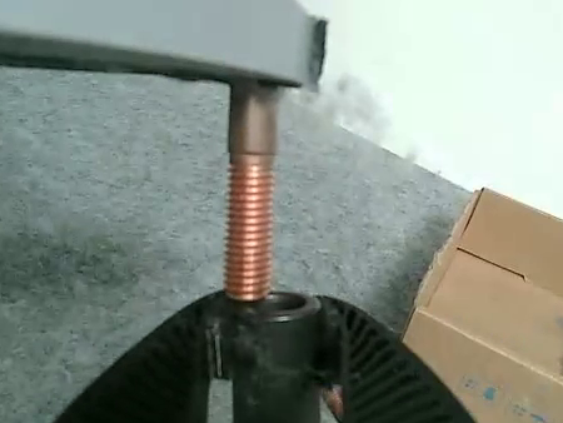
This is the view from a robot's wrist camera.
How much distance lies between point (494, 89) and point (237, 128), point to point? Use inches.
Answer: 15.4 inches
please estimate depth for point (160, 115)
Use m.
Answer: 0.499 meters
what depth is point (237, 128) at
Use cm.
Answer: 10.7 centimeters
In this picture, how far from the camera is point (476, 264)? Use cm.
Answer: 38.7 centimeters
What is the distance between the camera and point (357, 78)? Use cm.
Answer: 51.6 centimeters
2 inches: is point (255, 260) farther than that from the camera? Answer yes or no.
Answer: yes
